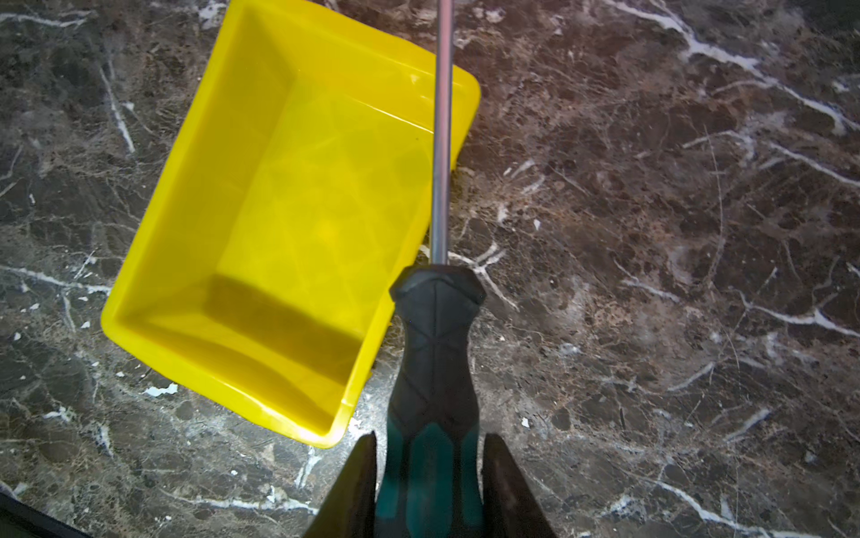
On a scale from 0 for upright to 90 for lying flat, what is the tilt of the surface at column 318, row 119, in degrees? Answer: 89
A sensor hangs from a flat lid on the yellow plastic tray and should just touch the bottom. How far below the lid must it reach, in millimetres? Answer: 71
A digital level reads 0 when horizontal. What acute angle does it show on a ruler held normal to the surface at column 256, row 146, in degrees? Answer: 0
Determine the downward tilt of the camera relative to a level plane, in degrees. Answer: 86
